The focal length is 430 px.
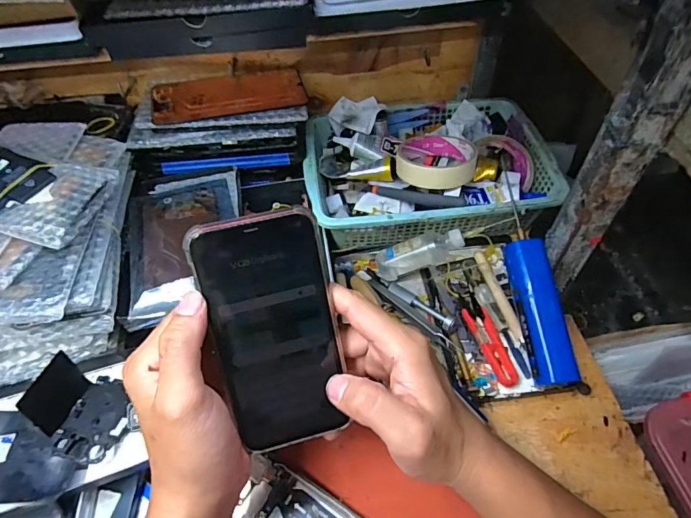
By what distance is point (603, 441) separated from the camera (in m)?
0.360

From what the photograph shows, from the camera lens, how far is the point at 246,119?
0.443 m

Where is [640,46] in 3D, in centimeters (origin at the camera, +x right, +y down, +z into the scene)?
(18.1, -13.0, 26.4)

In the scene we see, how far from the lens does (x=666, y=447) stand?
1.249ft

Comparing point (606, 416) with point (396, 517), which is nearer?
point (396, 517)

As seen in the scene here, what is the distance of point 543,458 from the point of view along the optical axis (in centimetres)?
35.6

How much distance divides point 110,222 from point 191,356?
0.721 ft

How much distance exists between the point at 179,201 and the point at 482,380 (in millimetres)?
345

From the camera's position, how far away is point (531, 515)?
10.15 inches

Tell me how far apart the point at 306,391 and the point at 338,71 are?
369 millimetres

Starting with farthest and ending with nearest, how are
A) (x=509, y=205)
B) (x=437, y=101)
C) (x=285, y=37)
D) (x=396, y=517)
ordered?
1. (x=437, y=101)
2. (x=509, y=205)
3. (x=285, y=37)
4. (x=396, y=517)

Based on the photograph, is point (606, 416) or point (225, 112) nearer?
point (606, 416)

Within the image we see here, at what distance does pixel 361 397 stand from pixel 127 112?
40.4 centimetres

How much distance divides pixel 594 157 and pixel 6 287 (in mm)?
445

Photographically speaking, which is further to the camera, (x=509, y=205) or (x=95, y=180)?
(x=509, y=205)

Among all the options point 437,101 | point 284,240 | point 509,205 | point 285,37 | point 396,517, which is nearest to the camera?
point 284,240

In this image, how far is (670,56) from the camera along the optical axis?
24.6 centimetres

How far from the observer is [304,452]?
14.20 inches

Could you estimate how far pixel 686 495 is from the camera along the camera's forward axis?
1.183 ft

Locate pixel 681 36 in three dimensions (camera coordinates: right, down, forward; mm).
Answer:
(185, -123, 238)

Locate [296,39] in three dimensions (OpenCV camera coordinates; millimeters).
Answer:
(-42, -191, 375)

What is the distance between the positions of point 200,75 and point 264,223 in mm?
325

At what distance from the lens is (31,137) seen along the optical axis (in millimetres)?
403
